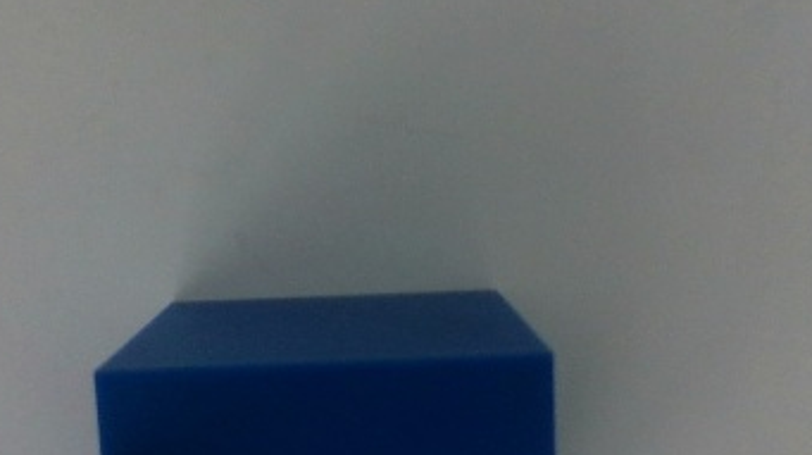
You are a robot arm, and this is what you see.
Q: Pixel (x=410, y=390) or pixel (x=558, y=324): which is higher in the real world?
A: Pixel (x=410, y=390)
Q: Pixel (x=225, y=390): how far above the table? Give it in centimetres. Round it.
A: 5 centimeters
